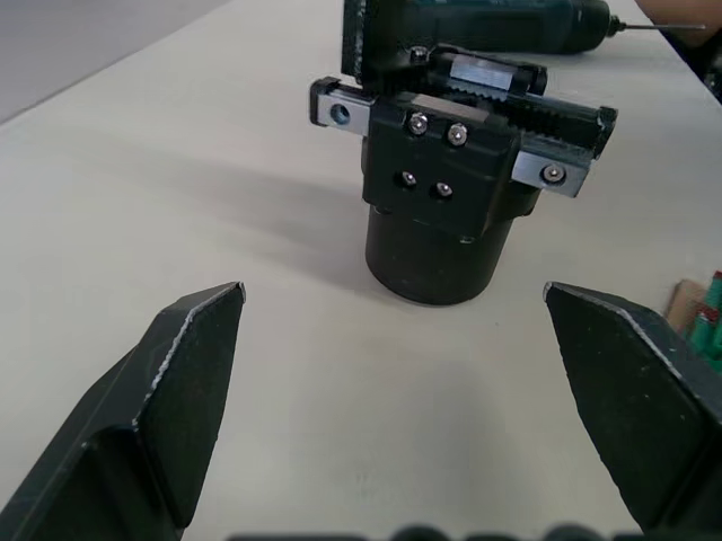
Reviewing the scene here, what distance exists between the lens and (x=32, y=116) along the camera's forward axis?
0.738ft

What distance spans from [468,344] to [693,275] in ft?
0.32

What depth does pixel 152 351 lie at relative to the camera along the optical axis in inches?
2.62

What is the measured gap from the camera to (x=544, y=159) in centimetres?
10.6

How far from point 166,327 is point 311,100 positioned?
0.251 feet

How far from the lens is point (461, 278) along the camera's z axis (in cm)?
14.2

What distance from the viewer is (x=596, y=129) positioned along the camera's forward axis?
0.384 ft

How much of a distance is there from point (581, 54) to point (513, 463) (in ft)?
1.16

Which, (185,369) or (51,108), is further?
(51,108)

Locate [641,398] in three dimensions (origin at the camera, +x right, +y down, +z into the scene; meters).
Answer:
(0.043, 0.020, 0.068)

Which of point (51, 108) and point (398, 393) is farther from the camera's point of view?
point (51, 108)

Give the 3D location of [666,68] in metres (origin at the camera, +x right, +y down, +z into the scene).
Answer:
(0.232, -0.152, 0.334)

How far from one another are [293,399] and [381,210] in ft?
0.19

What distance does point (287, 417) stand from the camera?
0.11 metres

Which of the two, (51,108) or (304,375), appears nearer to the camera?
(304,375)

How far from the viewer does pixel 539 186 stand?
0.365ft

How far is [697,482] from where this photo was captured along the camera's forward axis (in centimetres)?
6.0
